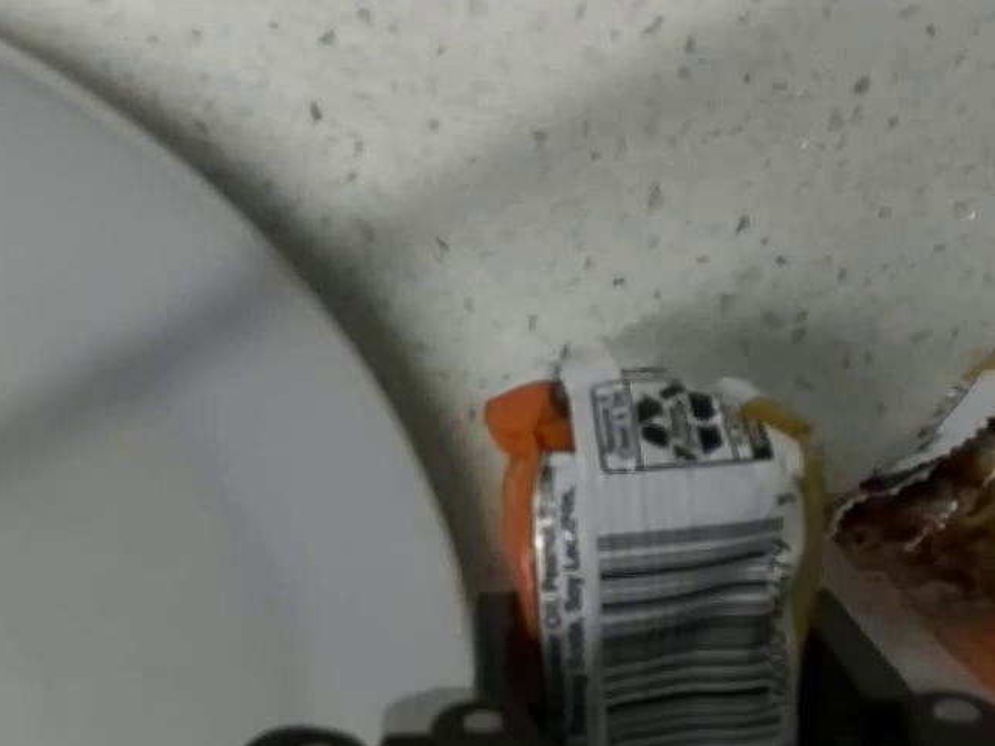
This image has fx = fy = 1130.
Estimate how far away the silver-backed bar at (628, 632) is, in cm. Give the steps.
Real span ≈ 3.5 cm
Endpoints: (537, 627), (799, 644)
Span in pixels = √((799 − 537)² + (644 − 627)²) = 263 px
Distance from the camera = focal length × real span / span in pixels = 1130 × 3.5 / 263 = 15.0 cm
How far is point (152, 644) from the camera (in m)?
0.213
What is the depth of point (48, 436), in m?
0.195
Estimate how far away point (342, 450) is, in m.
0.194
